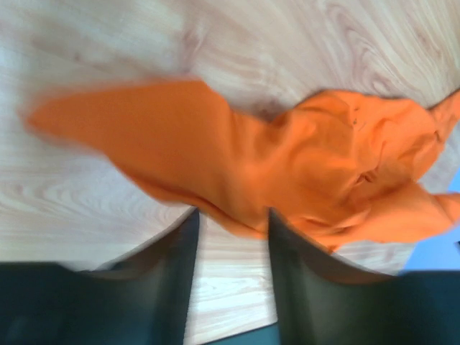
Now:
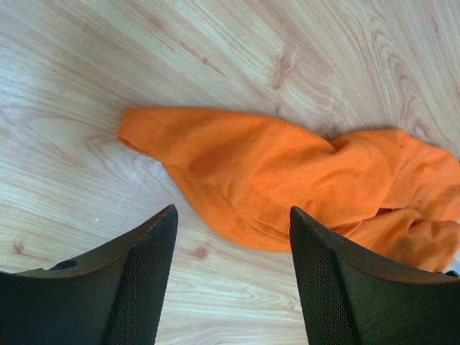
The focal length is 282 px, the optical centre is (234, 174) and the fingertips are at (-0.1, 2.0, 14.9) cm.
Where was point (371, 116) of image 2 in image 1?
[317, 81]
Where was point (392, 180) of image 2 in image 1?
[352, 145]
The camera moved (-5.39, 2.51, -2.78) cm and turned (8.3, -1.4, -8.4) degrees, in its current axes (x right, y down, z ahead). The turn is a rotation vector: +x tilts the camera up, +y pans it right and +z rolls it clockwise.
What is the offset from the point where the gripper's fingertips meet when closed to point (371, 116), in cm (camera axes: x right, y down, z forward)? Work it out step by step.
In image 1: (317, 81)
Lens distortion: small
Corrected for the turn = (317, 81) rotated by (-8.3, 1.4, 8.4) degrees = (331, 137)
Parallax in x = 331 - 371 = -40 px
Pixels from centre = 331 - 234 = 97 px
Depth = (focal length · move right - pixels from centre · move ahead) / parallax = (282 · (-5.39) - 97 · (-2.78)) / (-40) = (-1519.98 - (-269.66)) / (-40) = -1250.32 / (-40) = 31.3 cm
Right of the camera ≈ 15.3 cm
Down from the camera ≈ -6.5 cm
From the fingertips = (right, down, depth) - fingertips = (15.3, -6.5, 31.3) - (-0.1, 2.0, 14.9) = (15.4, -8.5, 16.4) cm
Between the fingers? no
